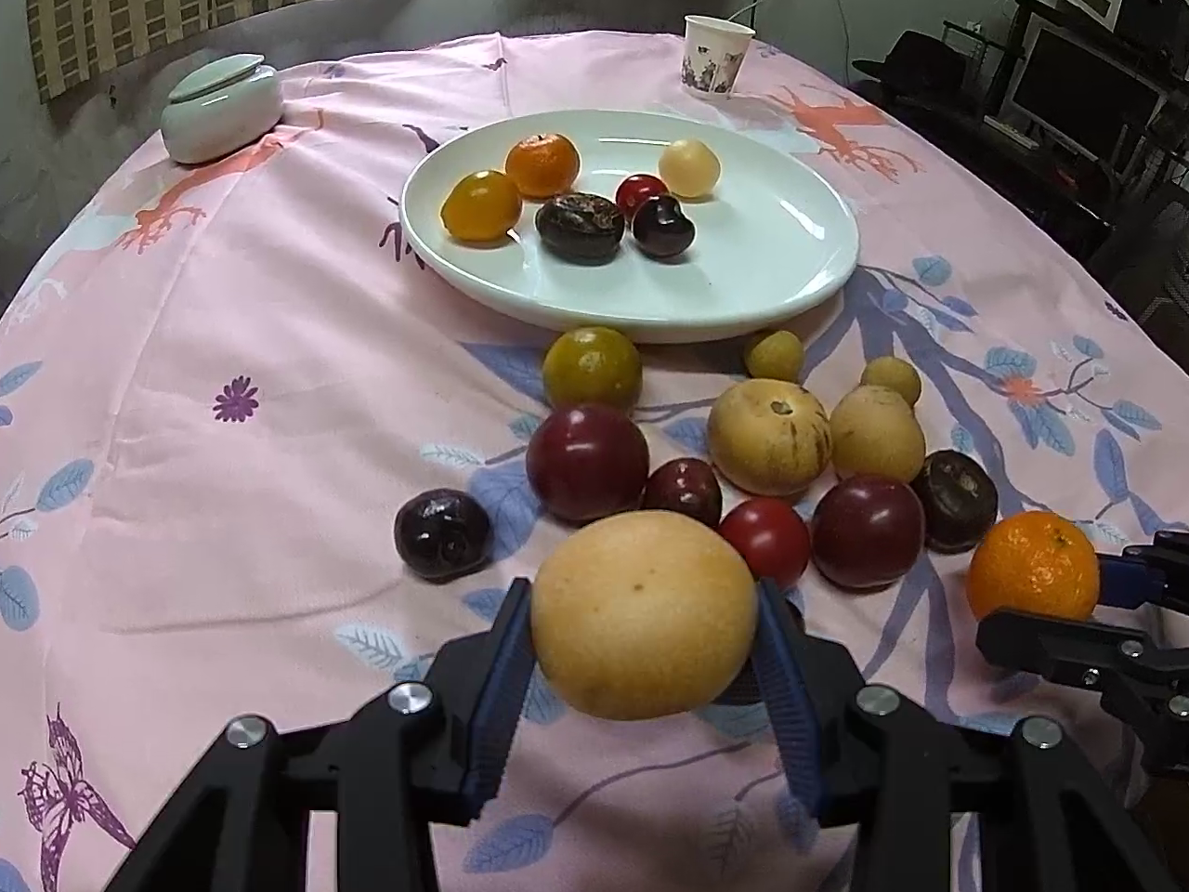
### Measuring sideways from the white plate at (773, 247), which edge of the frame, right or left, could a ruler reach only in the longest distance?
Left

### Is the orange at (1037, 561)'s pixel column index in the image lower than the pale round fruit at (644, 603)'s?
No

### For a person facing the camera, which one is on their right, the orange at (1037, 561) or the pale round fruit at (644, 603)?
The pale round fruit

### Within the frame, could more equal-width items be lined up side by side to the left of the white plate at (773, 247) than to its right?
Yes

